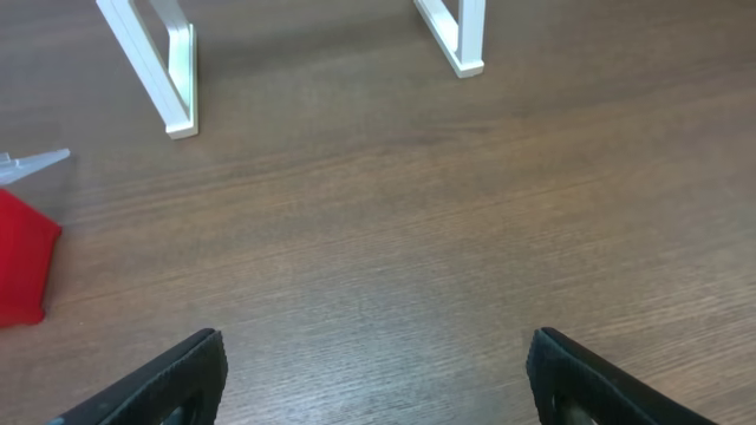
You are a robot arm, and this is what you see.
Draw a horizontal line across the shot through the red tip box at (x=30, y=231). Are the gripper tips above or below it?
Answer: below
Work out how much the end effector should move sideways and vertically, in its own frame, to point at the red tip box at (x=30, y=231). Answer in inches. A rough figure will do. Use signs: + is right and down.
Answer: (-10, 3)
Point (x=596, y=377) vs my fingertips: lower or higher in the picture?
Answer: lower
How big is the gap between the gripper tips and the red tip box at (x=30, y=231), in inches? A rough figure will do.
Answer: 12
